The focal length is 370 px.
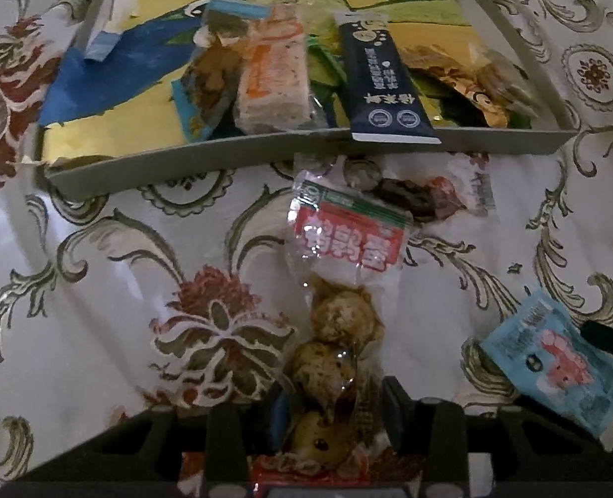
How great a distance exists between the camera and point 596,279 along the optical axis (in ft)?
0.681

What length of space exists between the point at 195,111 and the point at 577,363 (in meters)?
0.271

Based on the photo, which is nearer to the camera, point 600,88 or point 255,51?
point 255,51

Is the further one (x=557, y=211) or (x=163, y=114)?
(x=557, y=211)

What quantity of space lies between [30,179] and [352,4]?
0.292 m

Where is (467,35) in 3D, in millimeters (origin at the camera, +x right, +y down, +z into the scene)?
(147, -213, 288)

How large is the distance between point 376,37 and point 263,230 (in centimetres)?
16.2

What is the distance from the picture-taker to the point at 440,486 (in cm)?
5.4

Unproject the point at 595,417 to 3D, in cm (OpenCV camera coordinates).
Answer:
(15.5, 8.5, 13.7)

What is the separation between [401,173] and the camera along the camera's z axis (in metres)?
0.223

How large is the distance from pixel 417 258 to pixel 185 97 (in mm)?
181

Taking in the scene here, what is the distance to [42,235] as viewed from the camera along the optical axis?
17.5 centimetres

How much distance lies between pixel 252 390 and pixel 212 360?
24mm

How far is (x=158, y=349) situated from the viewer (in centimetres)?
16.5

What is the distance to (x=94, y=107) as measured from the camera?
202 mm

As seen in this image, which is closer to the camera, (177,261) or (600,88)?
(177,261)

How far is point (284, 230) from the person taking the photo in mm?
200

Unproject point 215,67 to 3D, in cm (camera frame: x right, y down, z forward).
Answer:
(-5.4, -10.7, 19.3)

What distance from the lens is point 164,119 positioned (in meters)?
0.216

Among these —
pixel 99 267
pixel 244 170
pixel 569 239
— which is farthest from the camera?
pixel 569 239

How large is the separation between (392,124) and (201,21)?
196mm

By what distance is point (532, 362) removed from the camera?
16.6cm

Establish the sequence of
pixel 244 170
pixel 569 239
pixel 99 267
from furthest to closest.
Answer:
pixel 569 239, pixel 244 170, pixel 99 267
